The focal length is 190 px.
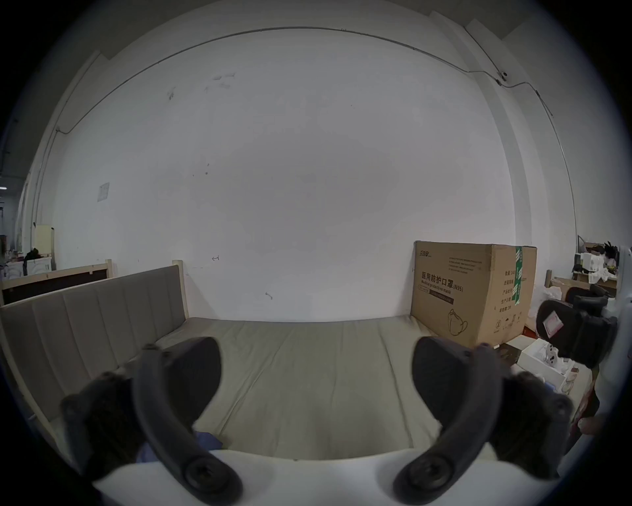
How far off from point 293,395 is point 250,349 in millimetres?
350

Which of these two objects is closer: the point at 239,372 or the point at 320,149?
the point at 239,372

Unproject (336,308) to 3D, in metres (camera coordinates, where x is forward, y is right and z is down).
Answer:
(1.105, 0.121, 0.329)

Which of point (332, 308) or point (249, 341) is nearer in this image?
point (249, 341)

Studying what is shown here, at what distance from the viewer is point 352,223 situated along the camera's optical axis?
1078 millimetres

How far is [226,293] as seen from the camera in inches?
41.62

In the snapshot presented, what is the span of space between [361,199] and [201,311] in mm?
1244

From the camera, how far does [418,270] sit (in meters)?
1.084

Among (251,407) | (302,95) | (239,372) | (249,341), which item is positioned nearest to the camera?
(251,407)

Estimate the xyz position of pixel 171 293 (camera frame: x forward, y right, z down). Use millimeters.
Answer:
(874, -846, 229)

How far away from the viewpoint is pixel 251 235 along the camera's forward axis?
104.5 centimetres

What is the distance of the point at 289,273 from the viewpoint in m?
1.073

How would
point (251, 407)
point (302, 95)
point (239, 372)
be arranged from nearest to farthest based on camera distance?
1. point (251, 407)
2. point (239, 372)
3. point (302, 95)

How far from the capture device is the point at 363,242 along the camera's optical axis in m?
1.090

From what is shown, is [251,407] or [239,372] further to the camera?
[239,372]

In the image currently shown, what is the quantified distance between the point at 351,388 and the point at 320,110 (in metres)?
1.488

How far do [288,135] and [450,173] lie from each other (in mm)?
1188

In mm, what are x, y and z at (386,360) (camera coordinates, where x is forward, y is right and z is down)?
(655, 289, 435)

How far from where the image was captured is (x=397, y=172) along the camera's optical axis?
3.511 ft

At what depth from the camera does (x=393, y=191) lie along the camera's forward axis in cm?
107.9

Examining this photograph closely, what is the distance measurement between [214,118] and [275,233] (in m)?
0.969

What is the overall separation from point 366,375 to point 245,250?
89.2 centimetres

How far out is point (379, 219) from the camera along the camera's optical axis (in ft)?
3.567
